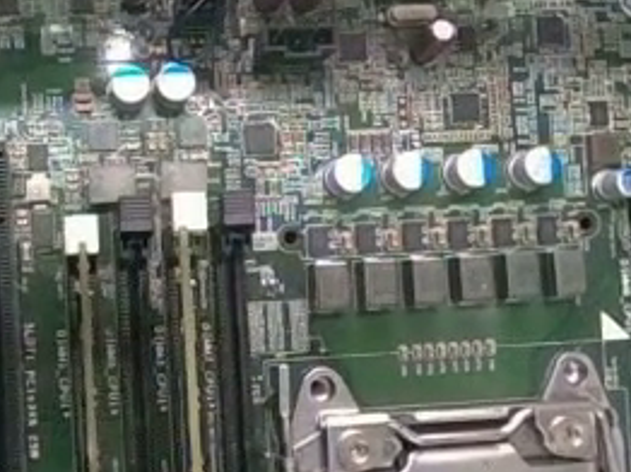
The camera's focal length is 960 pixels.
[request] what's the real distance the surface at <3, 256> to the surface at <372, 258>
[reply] 7.7cm
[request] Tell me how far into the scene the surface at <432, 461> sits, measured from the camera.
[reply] 20.5cm
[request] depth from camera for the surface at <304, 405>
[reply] 20.3cm
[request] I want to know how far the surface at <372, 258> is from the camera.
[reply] 20.7cm
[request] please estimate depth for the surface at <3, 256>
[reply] 18.8cm
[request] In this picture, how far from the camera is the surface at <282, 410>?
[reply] 19.8cm
